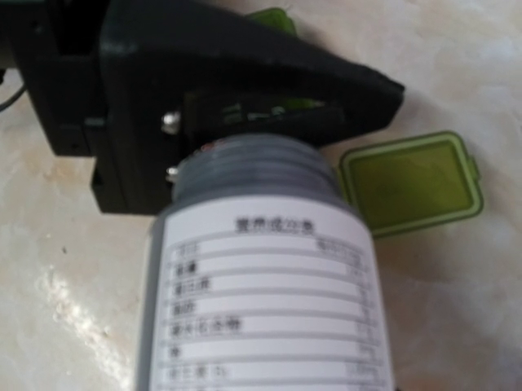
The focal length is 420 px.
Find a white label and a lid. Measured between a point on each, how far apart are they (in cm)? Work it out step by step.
White label: pixel (269, 305), depth ~ 6.3 cm
Lid: pixel (412, 183), depth ~ 12.1 cm
Offset across the image ~ 4.9 cm
Depth offset = 12.1 - 6.3 = 5.8 cm
Distance = sqrt(offset across the image**2 + depth offset**2) = sqrt(4.9**2 + 5.8**2) = 7.6 cm
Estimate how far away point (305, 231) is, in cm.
7.1
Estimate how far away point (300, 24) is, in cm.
16.7
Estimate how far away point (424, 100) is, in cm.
14.7
